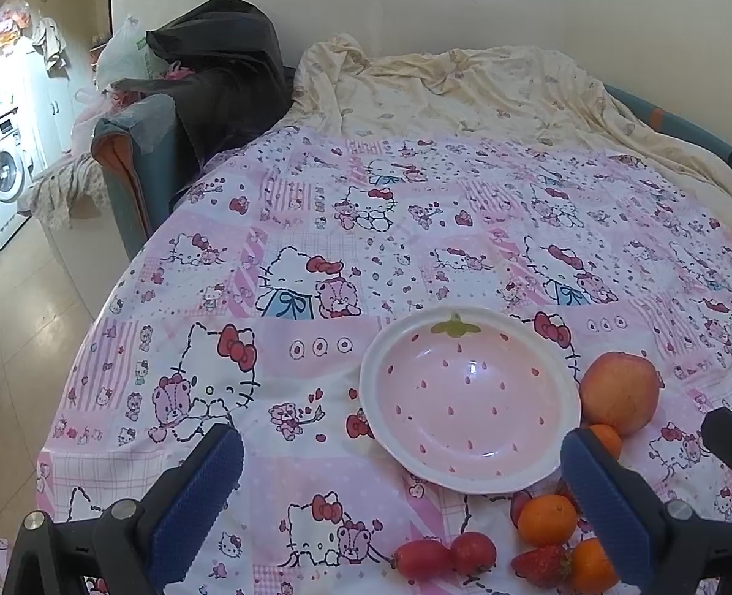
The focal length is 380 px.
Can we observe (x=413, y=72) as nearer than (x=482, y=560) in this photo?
No

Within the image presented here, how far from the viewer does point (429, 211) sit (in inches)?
21.45

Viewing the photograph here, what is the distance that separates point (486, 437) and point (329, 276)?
236 millimetres

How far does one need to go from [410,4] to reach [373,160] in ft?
3.49

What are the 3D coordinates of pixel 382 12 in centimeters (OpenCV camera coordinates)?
(3.5, -116.5, 121.7)

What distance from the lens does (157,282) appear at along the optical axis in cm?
37.2

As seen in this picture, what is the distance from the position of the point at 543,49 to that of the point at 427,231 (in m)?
1.41

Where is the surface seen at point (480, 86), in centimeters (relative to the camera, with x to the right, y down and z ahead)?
(40.5, -79.4, 120.0)

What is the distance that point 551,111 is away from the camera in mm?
1128

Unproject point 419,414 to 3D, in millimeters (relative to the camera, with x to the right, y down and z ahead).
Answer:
(45, 101, 313)

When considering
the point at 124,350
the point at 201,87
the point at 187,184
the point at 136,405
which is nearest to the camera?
the point at 136,405

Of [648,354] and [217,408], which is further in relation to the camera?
[648,354]

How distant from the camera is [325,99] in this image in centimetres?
112.4

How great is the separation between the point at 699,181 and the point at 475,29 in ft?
3.62

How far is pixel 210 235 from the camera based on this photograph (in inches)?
17.42

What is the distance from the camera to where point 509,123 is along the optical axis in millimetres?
1054

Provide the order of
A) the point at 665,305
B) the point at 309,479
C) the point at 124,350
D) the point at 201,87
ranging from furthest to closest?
the point at 201,87, the point at 665,305, the point at 124,350, the point at 309,479

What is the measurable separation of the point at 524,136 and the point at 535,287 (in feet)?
2.50

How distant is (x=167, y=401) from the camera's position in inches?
11.43

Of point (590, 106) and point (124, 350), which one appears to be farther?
point (590, 106)

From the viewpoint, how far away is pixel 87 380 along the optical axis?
0.29 metres

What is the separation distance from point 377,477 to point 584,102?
58.40 inches

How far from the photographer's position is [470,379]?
13.43 inches
